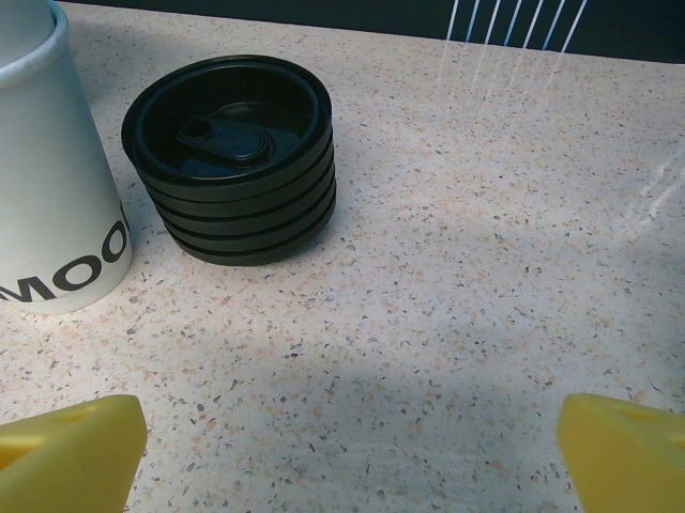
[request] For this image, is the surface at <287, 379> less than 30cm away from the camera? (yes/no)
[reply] Yes
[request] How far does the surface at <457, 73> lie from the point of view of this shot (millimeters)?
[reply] 360
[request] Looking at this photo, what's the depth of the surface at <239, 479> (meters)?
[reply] 0.152
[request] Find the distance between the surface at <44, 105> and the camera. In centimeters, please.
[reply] 12.8
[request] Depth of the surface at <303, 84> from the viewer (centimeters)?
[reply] 19.2
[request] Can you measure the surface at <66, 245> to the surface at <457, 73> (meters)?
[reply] 0.326
